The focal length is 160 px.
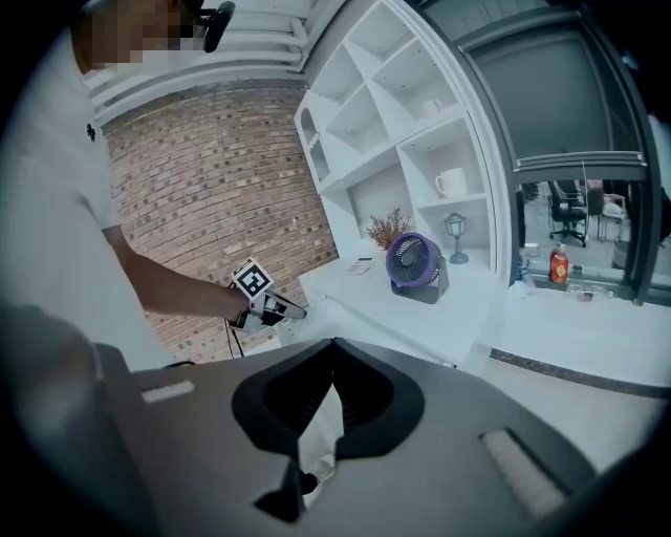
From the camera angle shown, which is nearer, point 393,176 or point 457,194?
point 457,194

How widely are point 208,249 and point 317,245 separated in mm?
791

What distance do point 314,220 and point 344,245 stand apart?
317 mm

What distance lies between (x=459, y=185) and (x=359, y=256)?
73.3cm

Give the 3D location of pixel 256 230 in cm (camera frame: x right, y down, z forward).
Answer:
(-55.7, -22.8, 102.1)

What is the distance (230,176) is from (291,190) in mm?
456

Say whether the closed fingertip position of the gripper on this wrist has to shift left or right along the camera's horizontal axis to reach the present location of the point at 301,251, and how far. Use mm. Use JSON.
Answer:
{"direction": "left", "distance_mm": 264}

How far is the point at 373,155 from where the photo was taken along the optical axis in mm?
603

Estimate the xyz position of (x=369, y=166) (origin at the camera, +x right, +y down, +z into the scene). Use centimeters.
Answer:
(17.1, -50.0, 73.5)

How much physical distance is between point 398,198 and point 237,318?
0.973 m

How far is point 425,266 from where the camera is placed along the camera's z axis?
1.254 feet

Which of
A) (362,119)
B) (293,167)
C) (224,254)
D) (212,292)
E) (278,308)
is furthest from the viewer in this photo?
(293,167)

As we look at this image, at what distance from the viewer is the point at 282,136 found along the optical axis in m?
1.027

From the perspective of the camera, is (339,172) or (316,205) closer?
(339,172)

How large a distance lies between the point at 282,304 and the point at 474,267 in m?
0.617

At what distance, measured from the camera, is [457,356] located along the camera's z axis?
228mm

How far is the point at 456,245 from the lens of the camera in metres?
0.517

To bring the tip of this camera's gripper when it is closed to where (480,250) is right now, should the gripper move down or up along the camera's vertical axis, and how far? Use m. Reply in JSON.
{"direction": "up", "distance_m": 0.108}

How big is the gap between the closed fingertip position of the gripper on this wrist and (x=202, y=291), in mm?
310

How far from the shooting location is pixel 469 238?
2.026 ft

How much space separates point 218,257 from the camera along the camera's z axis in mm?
905

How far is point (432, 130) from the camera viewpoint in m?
0.369

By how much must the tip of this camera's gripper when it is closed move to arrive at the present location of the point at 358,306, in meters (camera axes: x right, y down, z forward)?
(0.080, 0.094, 0.413)

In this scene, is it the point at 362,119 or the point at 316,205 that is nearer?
the point at 362,119

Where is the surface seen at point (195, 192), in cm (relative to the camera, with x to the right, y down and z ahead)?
(-92.5, -46.4, 78.3)

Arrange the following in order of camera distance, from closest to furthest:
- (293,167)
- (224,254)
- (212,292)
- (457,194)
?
(212,292) < (457,194) < (224,254) < (293,167)

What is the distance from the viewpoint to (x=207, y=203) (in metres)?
0.834
